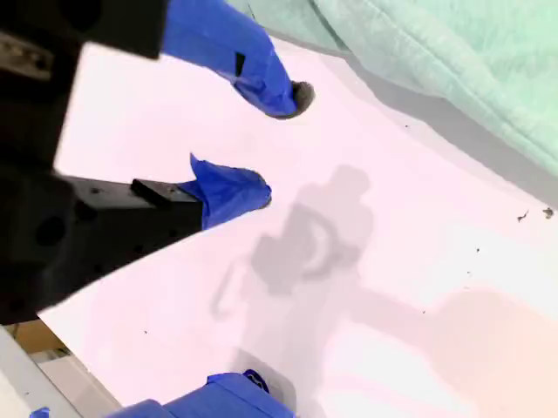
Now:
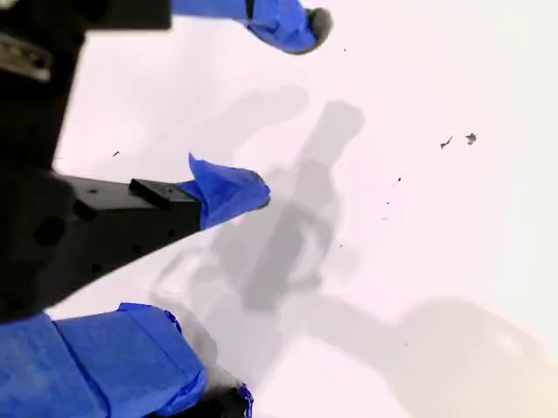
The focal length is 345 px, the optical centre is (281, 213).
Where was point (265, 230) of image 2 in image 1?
[333, 282]
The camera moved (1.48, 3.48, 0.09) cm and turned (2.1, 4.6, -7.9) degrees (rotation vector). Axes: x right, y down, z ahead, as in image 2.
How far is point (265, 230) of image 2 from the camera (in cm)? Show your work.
Same point in image 1: (333, 282)
Lens distortion: small
With the camera's turn undone = (333, 282) rotated by (-2.1, -4.6, 7.9) degrees = (295, 299)
Disparity in y = 299 - 230 = 69 px
Pixels from centre = 299 - 213 = 86 px
Depth = (focal length * move down - pixels from centre * move ahead) / disparity = (345 * 3.48 - 86 * 0.09) / 69 = (1200.6 - 7.74) / 69 = 1192.86 / 69 = 17.3 cm
